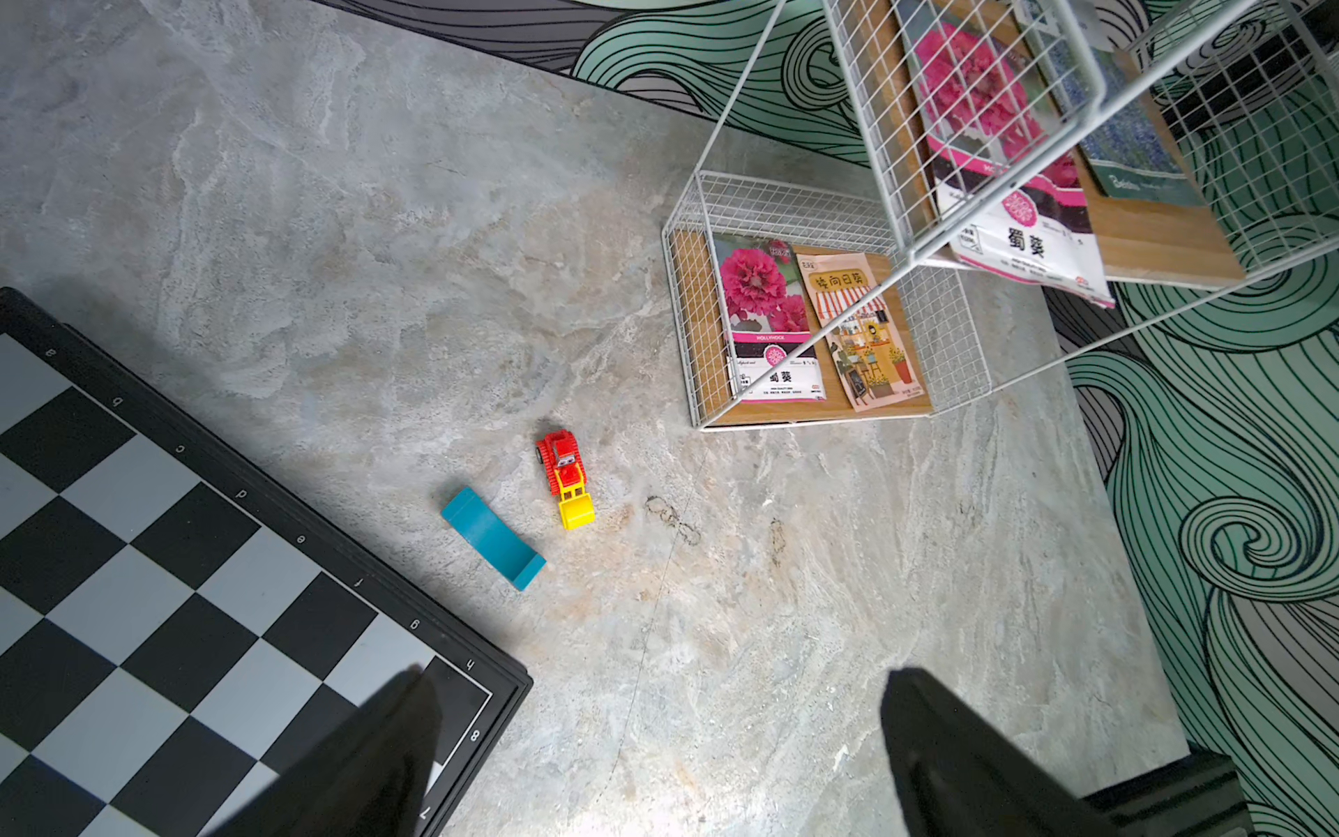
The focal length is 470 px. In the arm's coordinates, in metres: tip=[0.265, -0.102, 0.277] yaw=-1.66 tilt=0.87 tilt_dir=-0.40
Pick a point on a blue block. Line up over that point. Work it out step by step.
Blue block: pixel (467, 513)
Spot straight below the gripper: (528, 632)
Error right in the image ≈ -0.051 m
Error up in the image ≈ 0.074 m
Image right, in the arm's axes = (cos(yaw), sin(yaw)) = (cos(-1.66), sin(-1.66)) = (-0.089, -0.996)
Image up, in the arm's axes = (-sin(yaw), cos(yaw)) = (0.996, -0.089)
Move = error right × image right + error up × image up = -0.051 × (-0.089, -0.996) + 0.074 × (0.996, -0.089) = (0.078, 0.044) m
New position = tip + move = (0.265, -0.102) + (0.078, 0.044) = (0.343, -0.058) m
Distance to move = √(0.078² + 0.044²) = 0.090 m
Lined up before moving (within 0.02 m)? 0.090 ≥ 0.02, so no
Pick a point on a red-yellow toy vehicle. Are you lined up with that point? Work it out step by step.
Red-yellow toy vehicle: pixel (560, 455)
Spot straight below the gripper: (528, 632)
Error right in the image ≈ 0.009 m
Error up in the image ≈ 0.116 m
Image right, in the arm's axes = (cos(yaw), sin(yaw)) = (cos(-1.66), sin(-1.66)) = (-0.089, -0.996)
Image up, in the arm's axes = (-sin(yaw), cos(yaw)) = (0.996, -0.089)
Move = error right × image right + error up × image up = 0.009 × (-0.089, -0.996) + 0.116 × (0.996, -0.089) = (0.115, -0.019) m
New position = tip + move = (0.265, -0.102) + (0.115, -0.019) = (0.380, -0.121) m
Distance to move = √(0.115² + (-0.019)²) = 0.117 m
Lined up (within 0.02 m)? 0.117 ≥ 0.02, so no
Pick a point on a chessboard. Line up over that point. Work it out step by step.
Chessboard: pixel (206, 626)
Spot straight below the gripper: (528, 632)
Error right in the image ≈ -0.172 m
Error up in the image ≈ 0.007 m
Image right, in the arm's axes = (cos(yaw), sin(yaw)) = (cos(-1.66), sin(-1.66)) = (-0.089, -0.996)
Image up, in the arm's axes = (-sin(yaw), cos(yaw)) = (0.996, -0.089)
Move = error right × image right + error up × image up = -0.172 × (-0.089, -0.996) + 0.007 × (0.996, -0.089) = (0.022, 0.171) m
New position = tip + move = (0.265, -0.102) + (0.022, 0.171) = (0.287, 0.069) m
Distance to move = √(0.022² + 0.171²) = 0.172 m
Lined up before moving (within 0.02 m)? 0.172 ≥ 0.02, so no
